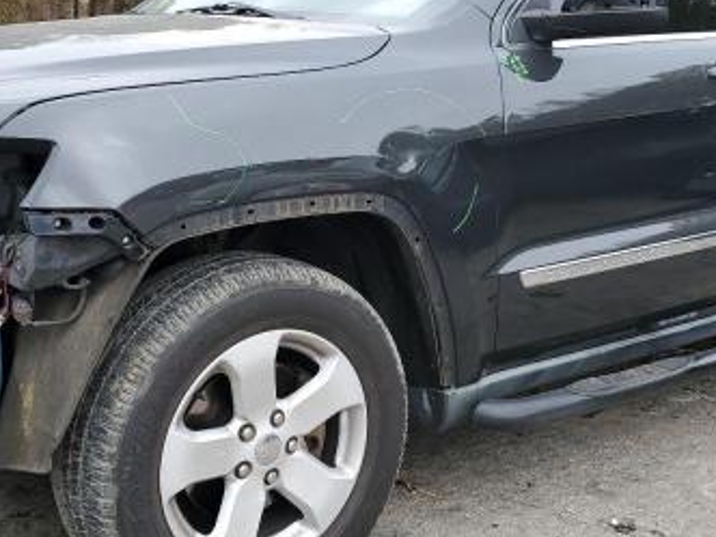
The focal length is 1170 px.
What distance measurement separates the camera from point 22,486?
11.3 ft

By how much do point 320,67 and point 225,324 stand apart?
648mm

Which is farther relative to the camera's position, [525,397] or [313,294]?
[525,397]

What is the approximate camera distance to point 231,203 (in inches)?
98.5

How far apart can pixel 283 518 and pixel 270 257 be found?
2.11ft

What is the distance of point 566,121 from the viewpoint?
3087 mm

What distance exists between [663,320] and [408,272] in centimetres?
109

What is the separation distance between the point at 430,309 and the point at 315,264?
33cm

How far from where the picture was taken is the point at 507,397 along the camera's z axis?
3163mm

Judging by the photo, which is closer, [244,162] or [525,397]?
[244,162]

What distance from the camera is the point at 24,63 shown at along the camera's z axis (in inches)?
98.7

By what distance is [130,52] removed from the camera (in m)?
2.59

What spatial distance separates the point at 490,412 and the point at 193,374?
36.4 inches

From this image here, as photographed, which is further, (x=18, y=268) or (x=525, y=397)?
(x=525, y=397)

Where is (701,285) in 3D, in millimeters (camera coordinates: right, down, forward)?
(1066, 53, 3637)

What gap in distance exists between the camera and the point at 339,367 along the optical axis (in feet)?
8.86

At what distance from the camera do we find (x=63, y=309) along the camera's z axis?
2.41 m

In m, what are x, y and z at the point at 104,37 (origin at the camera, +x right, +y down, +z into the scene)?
(-0.62, -0.56, 2.84)

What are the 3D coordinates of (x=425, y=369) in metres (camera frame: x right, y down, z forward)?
(0.18, 0.26, 3.02)

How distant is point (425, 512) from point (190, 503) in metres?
0.85

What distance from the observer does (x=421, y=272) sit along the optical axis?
112 inches
